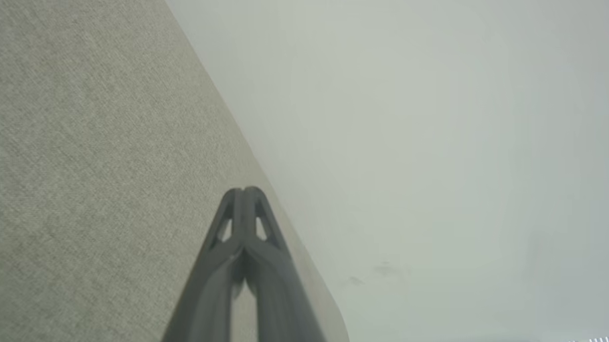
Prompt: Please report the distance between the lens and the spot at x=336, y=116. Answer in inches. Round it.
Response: About 26 in

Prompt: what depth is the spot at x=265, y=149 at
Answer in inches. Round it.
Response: About 27 in

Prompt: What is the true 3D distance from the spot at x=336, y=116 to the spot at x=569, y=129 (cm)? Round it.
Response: About 45 cm

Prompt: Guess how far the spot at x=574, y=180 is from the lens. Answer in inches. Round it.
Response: About 30 in

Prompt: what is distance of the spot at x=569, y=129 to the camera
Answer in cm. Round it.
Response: About 69 cm

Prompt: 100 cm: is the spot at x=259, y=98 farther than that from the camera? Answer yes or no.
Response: No

